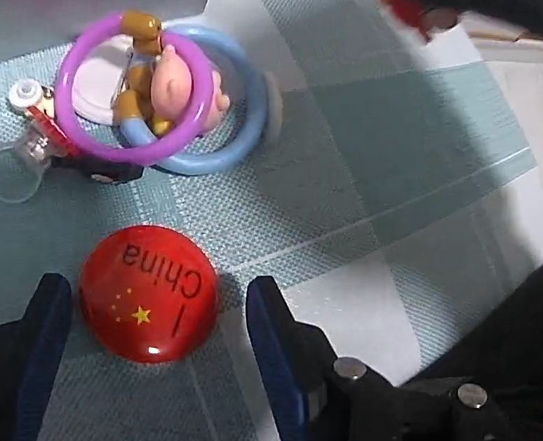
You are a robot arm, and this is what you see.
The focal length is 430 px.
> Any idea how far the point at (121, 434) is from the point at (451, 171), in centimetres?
About 17.8 cm.
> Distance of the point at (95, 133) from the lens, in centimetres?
It's 13.6 cm away.
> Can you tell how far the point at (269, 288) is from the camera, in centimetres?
11.4 cm or so.
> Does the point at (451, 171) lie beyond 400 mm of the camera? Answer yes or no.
no
